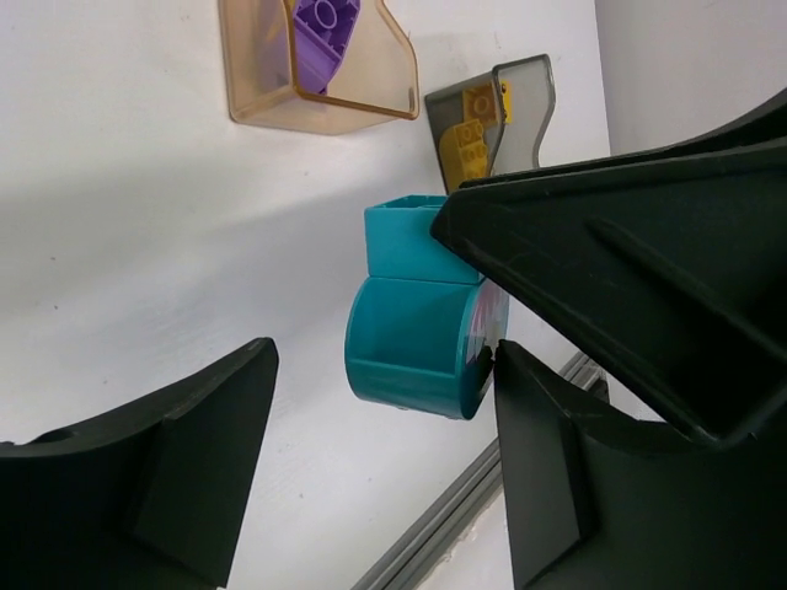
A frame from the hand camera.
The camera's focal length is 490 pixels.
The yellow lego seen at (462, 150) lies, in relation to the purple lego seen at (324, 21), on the right side of it in the image.
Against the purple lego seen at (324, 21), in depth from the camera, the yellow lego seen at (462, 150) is farther.
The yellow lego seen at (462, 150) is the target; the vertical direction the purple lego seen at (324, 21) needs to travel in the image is down.
